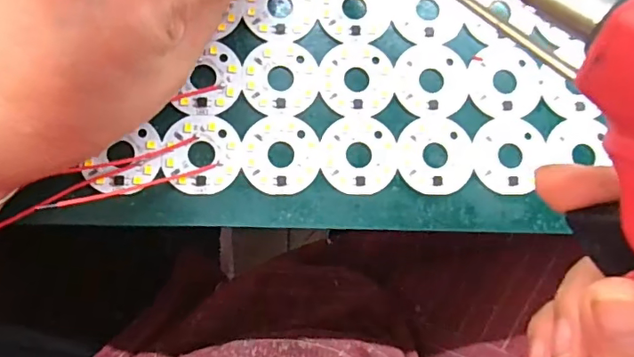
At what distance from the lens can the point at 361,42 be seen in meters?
0.207

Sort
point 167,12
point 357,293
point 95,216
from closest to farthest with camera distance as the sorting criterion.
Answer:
point 167,12 < point 95,216 < point 357,293

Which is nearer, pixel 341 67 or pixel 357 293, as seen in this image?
pixel 341 67

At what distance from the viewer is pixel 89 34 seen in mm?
122

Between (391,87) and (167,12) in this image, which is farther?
(391,87)

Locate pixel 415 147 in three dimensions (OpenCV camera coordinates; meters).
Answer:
(0.039, -0.013, 0.204)

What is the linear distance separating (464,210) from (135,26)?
5.55 inches

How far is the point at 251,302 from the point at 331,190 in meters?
0.162

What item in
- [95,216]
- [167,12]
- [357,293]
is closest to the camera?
[167,12]

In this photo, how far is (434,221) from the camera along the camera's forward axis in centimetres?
20.2

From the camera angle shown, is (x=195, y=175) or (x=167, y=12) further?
(x=195, y=175)

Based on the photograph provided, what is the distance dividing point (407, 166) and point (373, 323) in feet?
0.514

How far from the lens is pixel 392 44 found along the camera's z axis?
0.684 feet

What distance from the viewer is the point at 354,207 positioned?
199mm

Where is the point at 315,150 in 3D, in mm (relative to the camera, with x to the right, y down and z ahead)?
(-1, -11, 199)

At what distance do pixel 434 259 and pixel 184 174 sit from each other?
20.5 cm

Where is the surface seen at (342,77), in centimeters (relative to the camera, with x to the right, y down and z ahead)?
(1.0, -4.1, 20.4)

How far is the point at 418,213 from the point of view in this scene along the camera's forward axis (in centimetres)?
20.2

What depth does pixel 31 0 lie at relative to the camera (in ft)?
0.387

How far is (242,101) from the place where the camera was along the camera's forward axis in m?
0.198

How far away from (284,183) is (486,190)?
0.081 metres

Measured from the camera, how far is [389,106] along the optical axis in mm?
205

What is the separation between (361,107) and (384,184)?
32 mm
